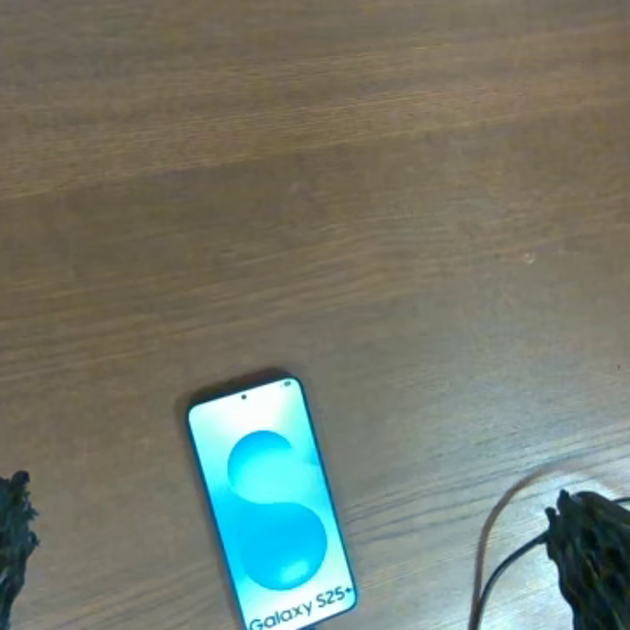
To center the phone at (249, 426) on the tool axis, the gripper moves 1 in left and 6 in down.
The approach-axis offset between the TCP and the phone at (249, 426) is 8 in.
